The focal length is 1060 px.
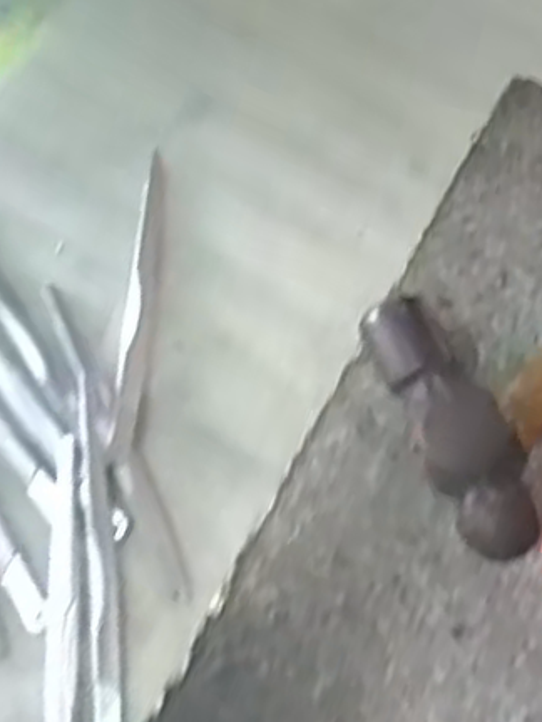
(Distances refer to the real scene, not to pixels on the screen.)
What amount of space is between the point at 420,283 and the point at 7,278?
13.5 cm

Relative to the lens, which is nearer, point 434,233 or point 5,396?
point 434,233

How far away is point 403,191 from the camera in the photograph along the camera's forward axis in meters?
0.345

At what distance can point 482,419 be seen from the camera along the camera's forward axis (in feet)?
0.805

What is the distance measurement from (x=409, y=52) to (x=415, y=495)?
171 mm

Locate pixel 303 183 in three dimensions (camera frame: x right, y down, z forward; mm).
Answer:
(11, -58, 344)

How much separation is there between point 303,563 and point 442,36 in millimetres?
199

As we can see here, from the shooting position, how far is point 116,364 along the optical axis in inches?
12.76

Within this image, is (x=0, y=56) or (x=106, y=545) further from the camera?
(x=0, y=56)

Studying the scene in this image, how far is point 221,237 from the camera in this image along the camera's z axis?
34.0 cm

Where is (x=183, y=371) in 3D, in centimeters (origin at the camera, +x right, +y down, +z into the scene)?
(-2.6, 0.3, 32.4)

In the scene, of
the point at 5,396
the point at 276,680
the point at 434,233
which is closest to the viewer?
the point at 276,680

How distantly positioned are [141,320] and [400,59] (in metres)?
0.128

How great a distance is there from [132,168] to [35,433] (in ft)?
0.297

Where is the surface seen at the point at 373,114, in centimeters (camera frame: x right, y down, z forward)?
(3.5, -8.3, 35.3)

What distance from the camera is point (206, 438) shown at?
0.317 m

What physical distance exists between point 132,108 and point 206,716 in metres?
0.196

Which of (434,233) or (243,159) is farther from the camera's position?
(243,159)

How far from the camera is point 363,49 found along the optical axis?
1.175 feet

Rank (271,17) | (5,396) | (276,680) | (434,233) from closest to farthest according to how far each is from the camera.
(276,680) → (434,233) → (5,396) → (271,17)

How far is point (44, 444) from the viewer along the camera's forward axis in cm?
31.7

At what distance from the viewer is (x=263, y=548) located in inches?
10.12

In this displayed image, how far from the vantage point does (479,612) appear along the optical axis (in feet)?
0.827
